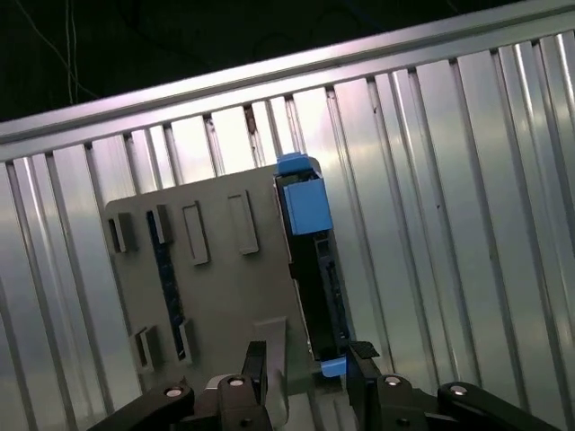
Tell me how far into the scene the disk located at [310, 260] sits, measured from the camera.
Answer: Approx. 18.6 centimetres.
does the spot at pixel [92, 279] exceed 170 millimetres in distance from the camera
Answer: Yes.
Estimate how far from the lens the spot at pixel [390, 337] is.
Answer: Approx. 34.3 centimetres.
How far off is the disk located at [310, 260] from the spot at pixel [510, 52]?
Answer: Approx. 30.8 centimetres.
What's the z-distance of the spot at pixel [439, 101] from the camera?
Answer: Approx. 33.8 centimetres.
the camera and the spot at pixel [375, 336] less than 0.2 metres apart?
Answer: No.
